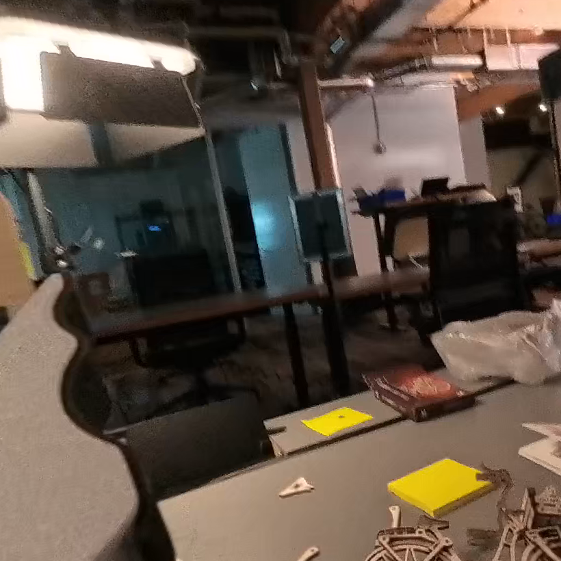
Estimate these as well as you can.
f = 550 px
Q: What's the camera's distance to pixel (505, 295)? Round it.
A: 247 centimetres
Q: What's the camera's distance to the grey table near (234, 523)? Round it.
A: 55 centimetres
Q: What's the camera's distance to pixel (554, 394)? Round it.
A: 69 centimetres
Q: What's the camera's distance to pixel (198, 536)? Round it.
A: 54 centimetres
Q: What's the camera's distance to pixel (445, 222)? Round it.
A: 236 centimetres
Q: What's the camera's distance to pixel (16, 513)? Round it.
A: 8 centimetres
